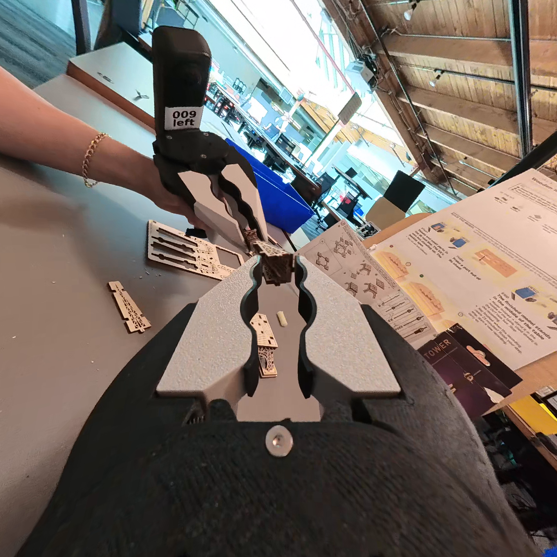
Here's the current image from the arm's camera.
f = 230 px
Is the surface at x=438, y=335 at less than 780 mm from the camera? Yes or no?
yes

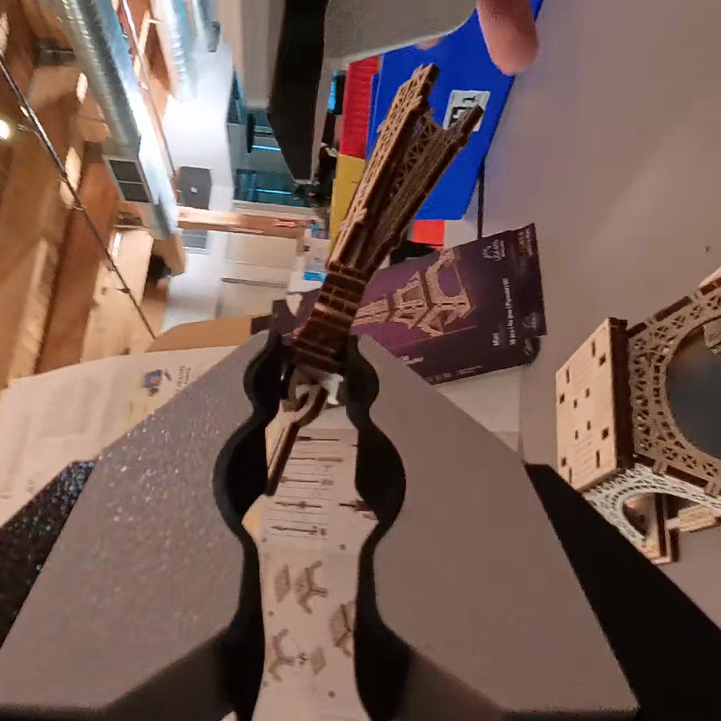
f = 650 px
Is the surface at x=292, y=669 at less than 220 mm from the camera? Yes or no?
no

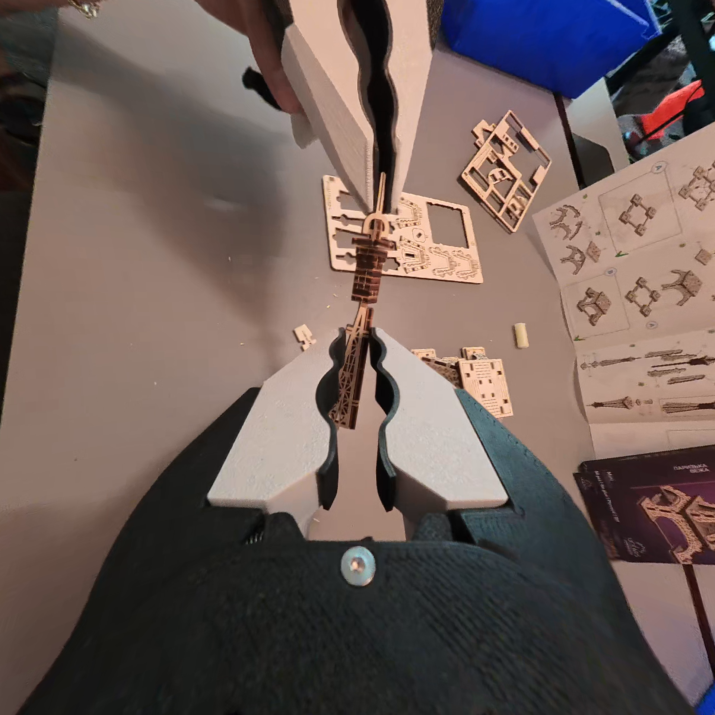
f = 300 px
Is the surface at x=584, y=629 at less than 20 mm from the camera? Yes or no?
no

